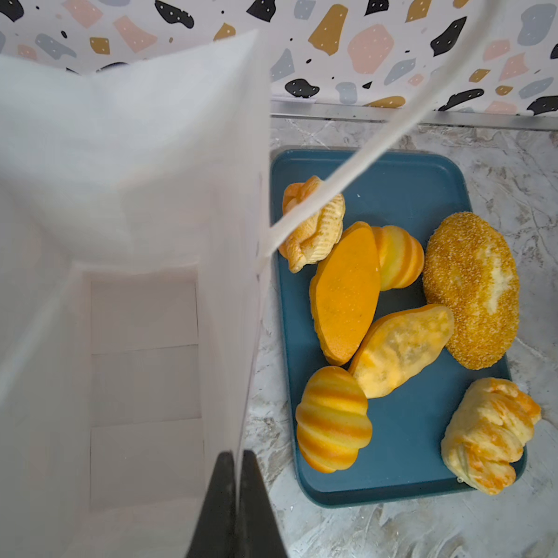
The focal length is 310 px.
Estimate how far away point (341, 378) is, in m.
0.30
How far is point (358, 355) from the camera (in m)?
0.33
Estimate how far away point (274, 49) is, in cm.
38.2
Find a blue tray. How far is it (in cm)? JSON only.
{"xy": [410, 190], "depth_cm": 41.2}
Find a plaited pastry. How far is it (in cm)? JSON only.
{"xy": [497, 415], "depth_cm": 31.7}
